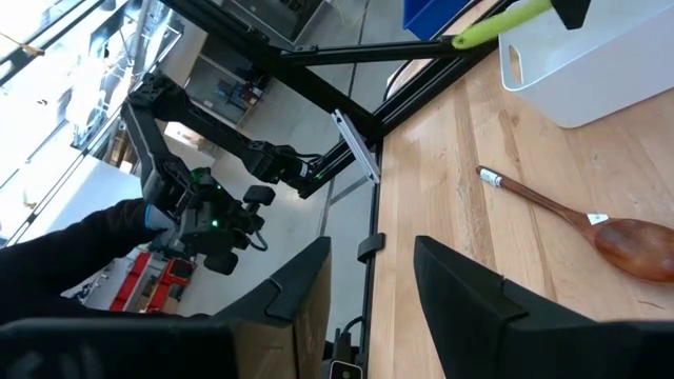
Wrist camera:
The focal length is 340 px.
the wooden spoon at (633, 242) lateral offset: Right: 19.6 centimeters
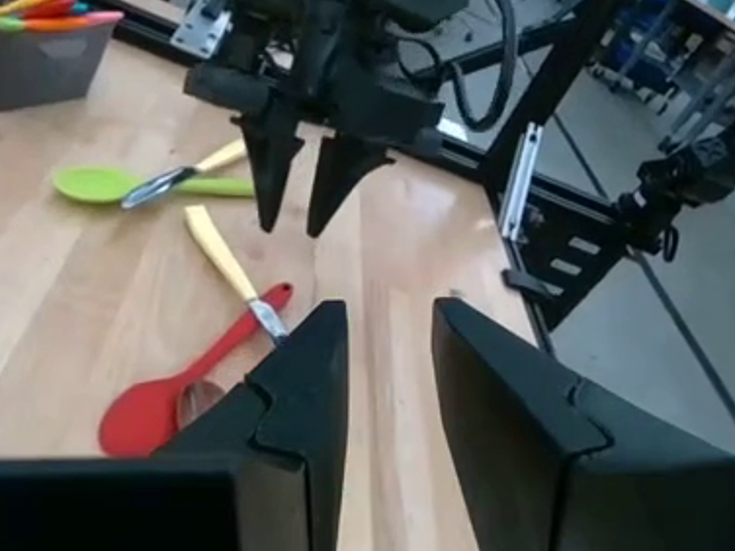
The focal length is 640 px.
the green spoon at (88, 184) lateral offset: Left: 20.1 centimeters
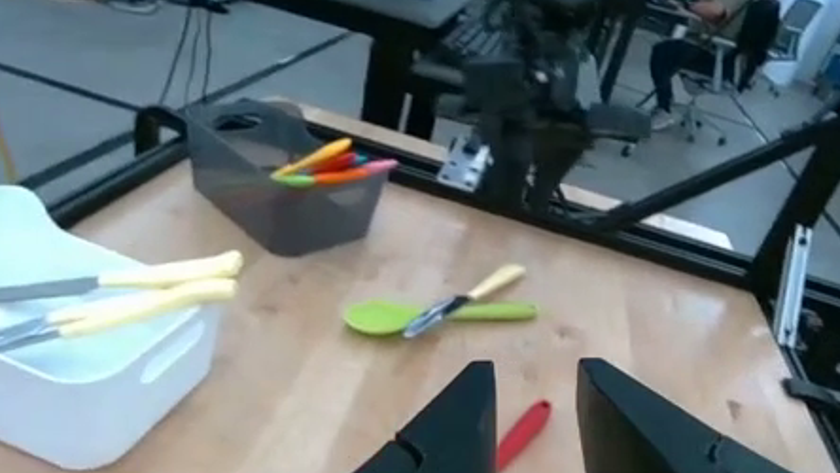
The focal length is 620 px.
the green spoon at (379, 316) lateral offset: Left: 9.5 centimeters
